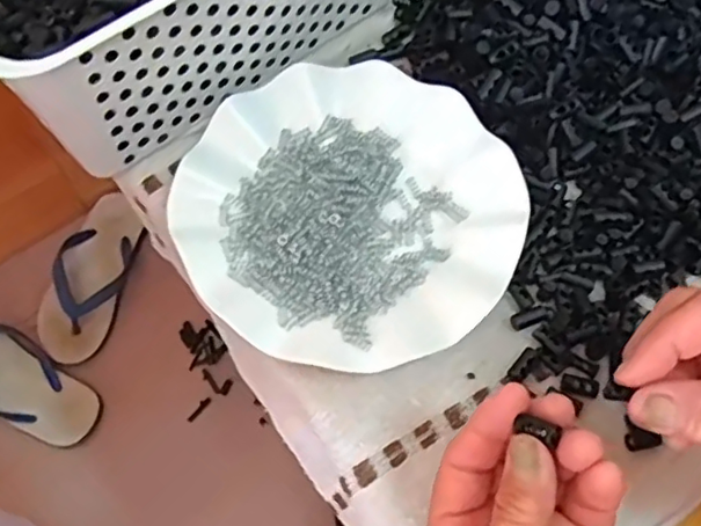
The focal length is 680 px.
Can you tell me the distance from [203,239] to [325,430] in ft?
0.388

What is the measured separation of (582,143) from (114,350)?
2.133 ft

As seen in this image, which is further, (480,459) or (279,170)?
(279,170)

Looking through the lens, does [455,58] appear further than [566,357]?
Yes

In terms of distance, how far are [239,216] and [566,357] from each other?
0.628ft

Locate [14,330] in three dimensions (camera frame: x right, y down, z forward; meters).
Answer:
(-0.413, 0.083, 0.836)

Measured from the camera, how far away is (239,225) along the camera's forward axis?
0.370 metres

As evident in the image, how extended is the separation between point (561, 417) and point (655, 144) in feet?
0.689

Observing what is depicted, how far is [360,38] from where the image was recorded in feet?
1.441

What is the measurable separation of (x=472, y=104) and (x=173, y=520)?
2.108ft

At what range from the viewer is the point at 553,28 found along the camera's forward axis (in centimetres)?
40.0

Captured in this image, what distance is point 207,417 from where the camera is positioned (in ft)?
2.798

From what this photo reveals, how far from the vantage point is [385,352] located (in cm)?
33.8

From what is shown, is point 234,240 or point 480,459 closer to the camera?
point 480,459

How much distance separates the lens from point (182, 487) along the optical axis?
2.708 feet

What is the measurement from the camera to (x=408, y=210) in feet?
1.272

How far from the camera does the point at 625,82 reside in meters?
0.414

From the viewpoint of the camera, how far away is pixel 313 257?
0.365 m

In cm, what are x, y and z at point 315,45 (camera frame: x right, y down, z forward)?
(-2.2, -13.7, 42.7)

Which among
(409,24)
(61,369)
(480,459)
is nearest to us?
(480,459)

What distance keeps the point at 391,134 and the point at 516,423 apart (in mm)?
195

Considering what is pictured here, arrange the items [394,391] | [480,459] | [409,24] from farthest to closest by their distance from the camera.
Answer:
[409,24], [394,391], [480,459]

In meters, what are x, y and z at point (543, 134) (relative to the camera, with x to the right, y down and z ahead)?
(0.116, -0.077, 0.405)
